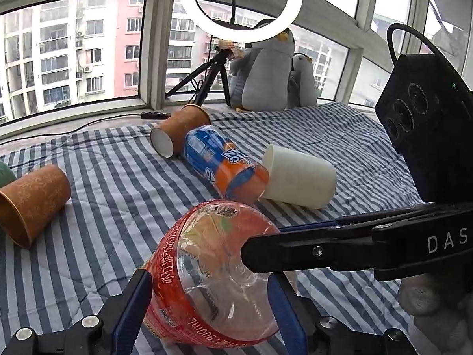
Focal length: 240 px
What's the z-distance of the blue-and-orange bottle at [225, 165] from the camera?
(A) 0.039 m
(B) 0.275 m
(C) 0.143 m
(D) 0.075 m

(B) 0.275 m

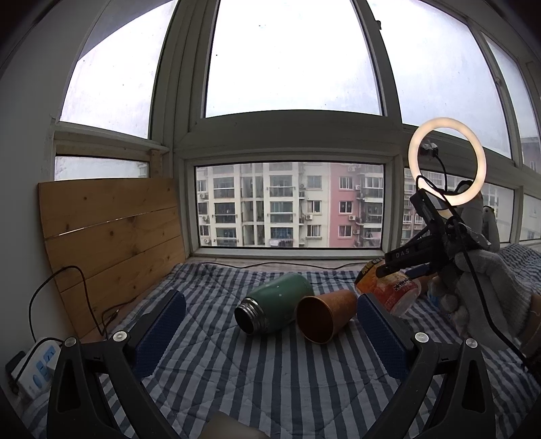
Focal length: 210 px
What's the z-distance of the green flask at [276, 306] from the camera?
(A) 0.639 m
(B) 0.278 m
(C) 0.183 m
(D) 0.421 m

(B) 0.278 m

